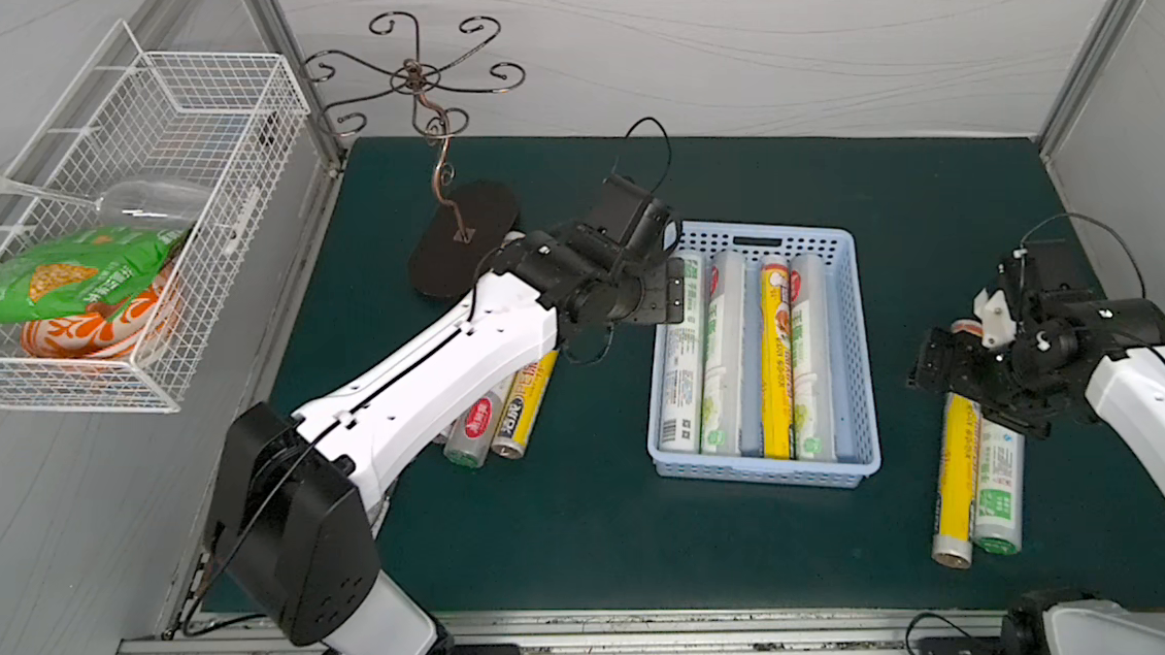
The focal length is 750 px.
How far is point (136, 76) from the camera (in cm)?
76.0
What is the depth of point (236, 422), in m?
0.445
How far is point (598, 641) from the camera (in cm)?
77.8
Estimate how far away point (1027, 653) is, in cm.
67.0
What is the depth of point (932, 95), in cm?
120.5
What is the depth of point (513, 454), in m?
0.885
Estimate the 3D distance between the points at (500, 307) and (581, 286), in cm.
6.5
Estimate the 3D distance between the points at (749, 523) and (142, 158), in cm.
75.5
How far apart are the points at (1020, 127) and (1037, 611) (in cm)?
84.2
